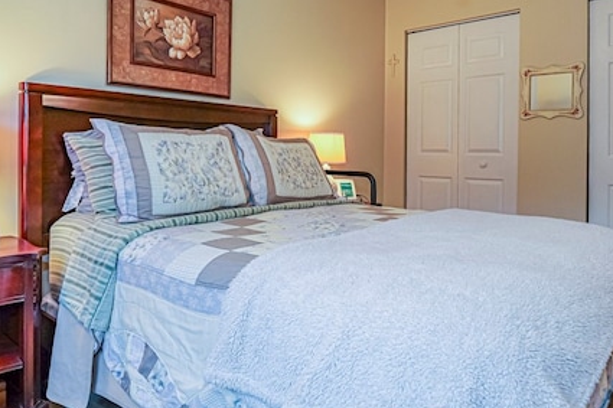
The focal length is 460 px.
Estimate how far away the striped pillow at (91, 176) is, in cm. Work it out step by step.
Edge pixels: (85, 130), (102, 214)
Physical span ≈ 37.6 cm
Apparent span = √((102 - 85)² + (214 - 130)²) = 86 px
Depth = focal length × physical span / apparent span = 460 × 37.6 / 86 = 201.1 cm
